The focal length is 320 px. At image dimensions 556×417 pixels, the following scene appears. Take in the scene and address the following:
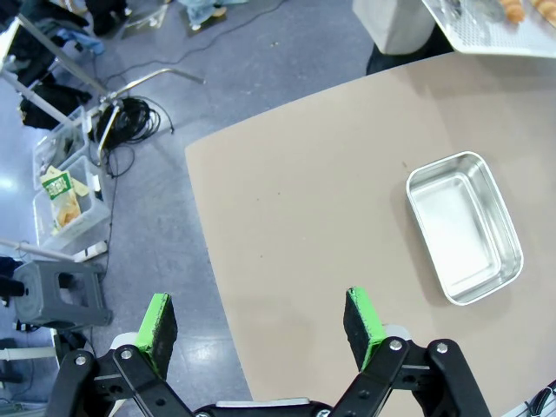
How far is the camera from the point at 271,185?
0.47 meters

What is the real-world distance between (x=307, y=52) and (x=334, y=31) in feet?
0.73

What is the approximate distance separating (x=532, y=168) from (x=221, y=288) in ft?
1.75

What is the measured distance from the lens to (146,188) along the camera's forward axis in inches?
61.77

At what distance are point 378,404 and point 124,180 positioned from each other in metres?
1.80

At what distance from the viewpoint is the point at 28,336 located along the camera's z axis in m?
1.61

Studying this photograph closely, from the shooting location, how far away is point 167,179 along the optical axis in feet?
5.09

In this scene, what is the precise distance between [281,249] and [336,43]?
1526mm

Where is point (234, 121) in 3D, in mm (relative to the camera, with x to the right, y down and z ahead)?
(-220, -467, 1558)

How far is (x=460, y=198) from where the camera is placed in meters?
0.41

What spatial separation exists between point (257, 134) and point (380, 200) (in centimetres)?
22.1

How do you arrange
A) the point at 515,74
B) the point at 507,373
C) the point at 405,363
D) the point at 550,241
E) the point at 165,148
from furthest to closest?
the point at 165,148 → the point at 515,74 → the point at 550,241 → the point at 507,373 → the point at 405,363

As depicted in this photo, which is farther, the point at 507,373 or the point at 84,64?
the point at 84,64

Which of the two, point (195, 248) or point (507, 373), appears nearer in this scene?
point (507, 373)

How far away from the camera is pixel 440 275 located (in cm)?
35.1

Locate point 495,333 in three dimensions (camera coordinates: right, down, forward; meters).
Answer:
(0.307, 0.170, 0.349)

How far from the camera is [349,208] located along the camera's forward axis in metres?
0.44

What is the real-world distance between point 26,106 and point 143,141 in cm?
104.7

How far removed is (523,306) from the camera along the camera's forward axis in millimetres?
347

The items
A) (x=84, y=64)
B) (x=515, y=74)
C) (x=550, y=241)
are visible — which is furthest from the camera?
(x=84, y=64)

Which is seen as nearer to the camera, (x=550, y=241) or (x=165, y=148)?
(x=550, y=241)

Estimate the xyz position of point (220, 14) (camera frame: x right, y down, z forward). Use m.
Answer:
(-0.384, -1.313, 1.783)

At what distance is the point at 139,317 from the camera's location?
1.41m
